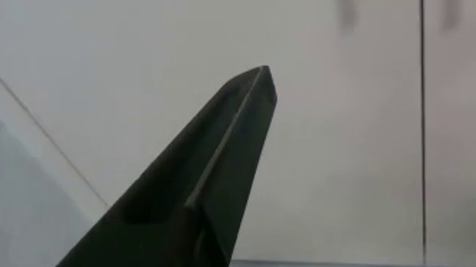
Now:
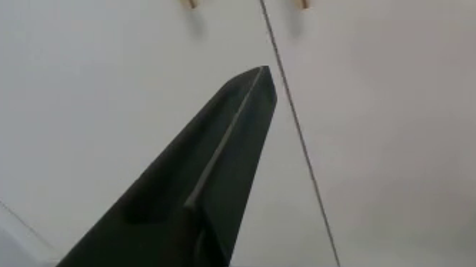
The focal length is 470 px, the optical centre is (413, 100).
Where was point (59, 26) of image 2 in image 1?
[212, 24]
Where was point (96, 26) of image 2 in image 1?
[250, 24]
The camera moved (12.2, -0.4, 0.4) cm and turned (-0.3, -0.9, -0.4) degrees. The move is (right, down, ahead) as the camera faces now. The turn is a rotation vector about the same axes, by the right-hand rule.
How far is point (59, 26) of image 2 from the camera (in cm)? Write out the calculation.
In image 1: (212, 24)
Lens distortion: small
Corrected for the turn = (212, 24) rotated by (0.3, 0.9, 0.4) degrees = (221, 21)
Parallax in x = 221 - 59 = 162 px
Pixels from centre = 221 - 413 = -192 px
Depth = (focal length × move right - pixels from centre × move ahead) / parallax = (470 × 12.2 - (-192) × 0.4) / 162 = (5734 - (-76.8)) / 162 = 5810.8 / 162 = 35.9 cm
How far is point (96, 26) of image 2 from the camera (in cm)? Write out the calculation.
In image 1: (250, 24)
Lens distortion: small
Corrected for the turn = (250, 24) rotated by (0.3, 0.9, 0.4) degrees = (259, 21)
Parallax in x = 259 - 96 = 163 px
Pixels from centre = 259 - 413 = -154 px
Depth = (focal length × move right - pixels from centre × move ahead) / parallax = (470 × 12.2 - (-154) × 0.4) / 163 = (5734 - (-61.6)) / 163 = 5795.6 / 163 = 35.6 cm
